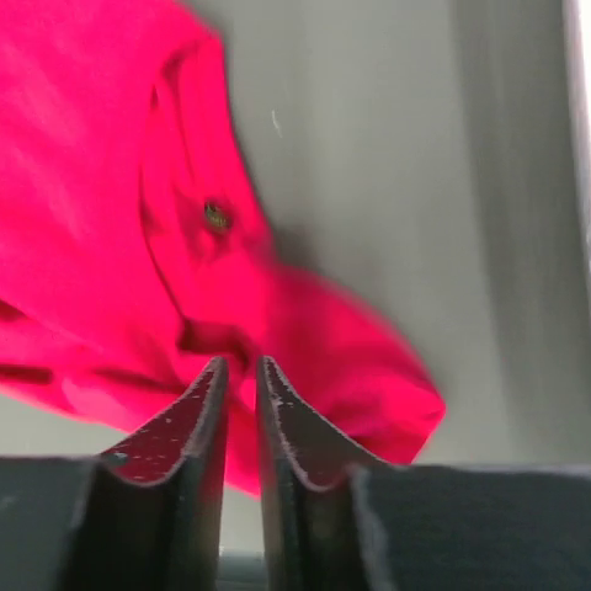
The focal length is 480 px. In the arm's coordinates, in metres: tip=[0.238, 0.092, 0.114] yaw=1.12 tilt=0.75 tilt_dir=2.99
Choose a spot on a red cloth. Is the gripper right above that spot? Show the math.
Red cloth: pixel (47, 140)
Where the gripper would land: (296, 309)
Error right in the image ≈ -0.137 m
Error up in the image ≈ 0.086 m
Image right, in the arm's axes = (cos(yaw), sin(yaw)) = (cos(1.12), sin(1.12)) = (0.436, 0.900)
Image up, in the arm's axes = (-sin(yaw), cos(yaw)) = (-0.900, 0.436)
Move = error right × image right + error up × image up = -0.137 × (0.436, 0.900) + 0.086 × (-0.900, 0.436) = (-0.137, -0.086) m
Goal = tip + move = (0.238, 0.092) + (-0.137, -0.086) = (0.101, 0.006) m
Length of the move = √((-0.137)² + (-0.086)²) = 0.162 m
Lined up (within 0.02 m)? 0.162 ≥ 0.02, so no
